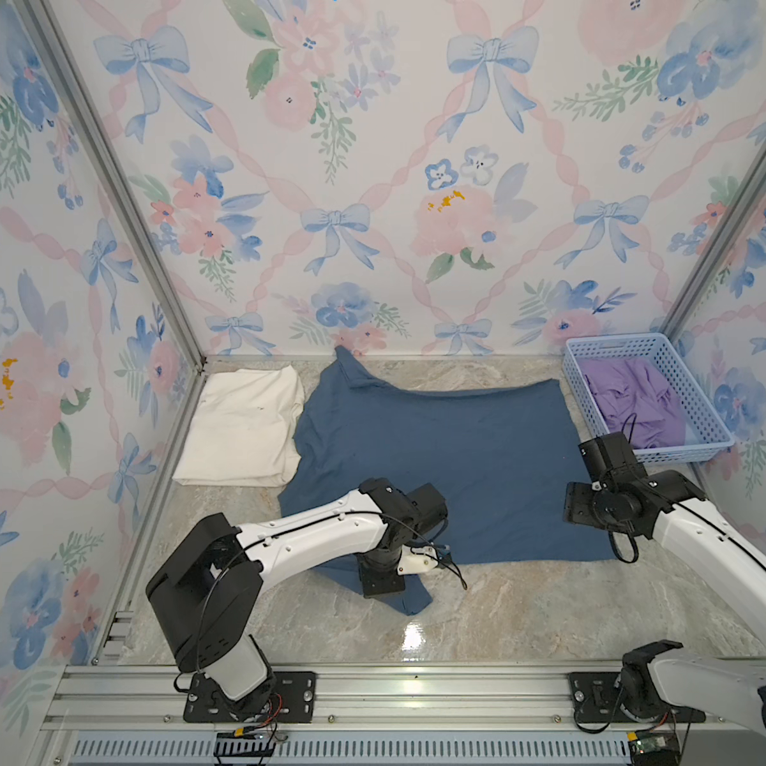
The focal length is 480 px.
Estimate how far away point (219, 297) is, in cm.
112.6
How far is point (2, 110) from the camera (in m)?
0.65
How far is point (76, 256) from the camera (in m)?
0.81
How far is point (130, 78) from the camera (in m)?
0.78
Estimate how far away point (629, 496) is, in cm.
58.9
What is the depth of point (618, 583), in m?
0.88
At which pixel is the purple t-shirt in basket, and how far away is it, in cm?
(627, 392), 113.1 cm
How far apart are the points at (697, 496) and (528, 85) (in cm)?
70.0
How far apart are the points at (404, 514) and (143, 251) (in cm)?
80.5
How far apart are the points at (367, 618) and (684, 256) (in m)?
0.99
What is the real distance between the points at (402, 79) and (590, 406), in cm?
74.2
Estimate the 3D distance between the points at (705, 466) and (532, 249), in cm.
62.1
